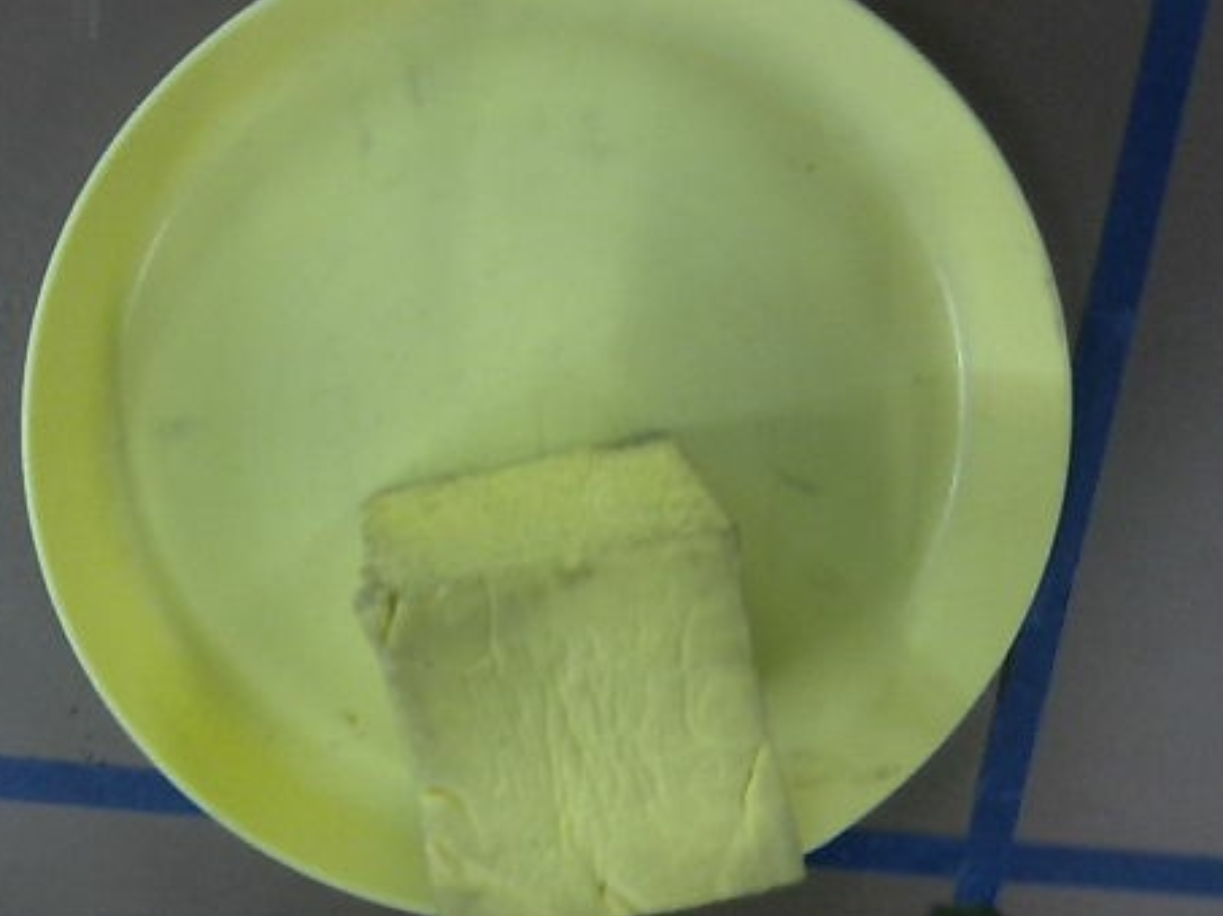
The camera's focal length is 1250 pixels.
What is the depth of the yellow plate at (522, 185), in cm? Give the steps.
True size ≈ 18.3 cm
Edge pixels: (28, 483), (1056, 313)
Size in pixels = √((1056 - 28)² + (483 - 313)²) = 1042 px
Distance from the camera = focal length × true size / size in pixels = 1250 × 18.3 / 1042 = 22.0 cm
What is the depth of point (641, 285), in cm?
22.9
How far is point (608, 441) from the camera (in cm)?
23.6
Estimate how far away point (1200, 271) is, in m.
0.23
